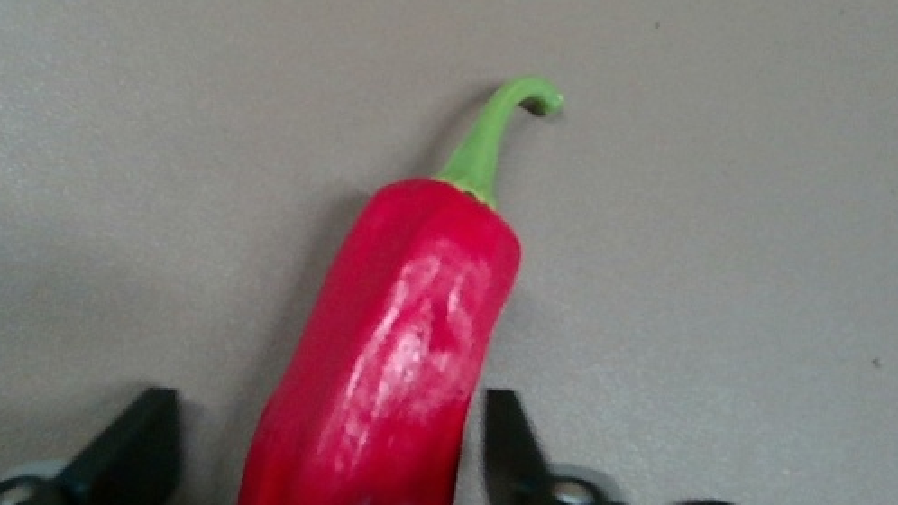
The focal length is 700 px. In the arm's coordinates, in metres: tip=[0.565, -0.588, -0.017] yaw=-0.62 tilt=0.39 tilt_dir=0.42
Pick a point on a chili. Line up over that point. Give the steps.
Chili: pixel (379, 415)
Going straight down, the gripper lands at: (331, 443)
Gap right in the image ~ 0.002 m
Gap up in the image ~ 0.010 m
Image right, in the arm's axes = (cos(yaw), sin(yaw)) = (cos(-0.62), sin(-0.62)) = (0.814, -0.581)
Image up, in the arm's axes = (-sin(yaw), cos(yaw)) = (0.581, 0.814)
Move = gap right * image right + gap up * image up = 0.002 * (0.814, -0.581) + 0.010 * (0.581, 0.814) = (0.007, 0.007) m
Target = tip + move = (0.565, -0.588) + (0.007, 0.007) = (0.572, -0.581) m
Distance to move = sqrt(0.007**2 + 0.007**2) = 0.010 m
Lined up before the move (within 0.02 m)? 0.010 < 0.02, so yes
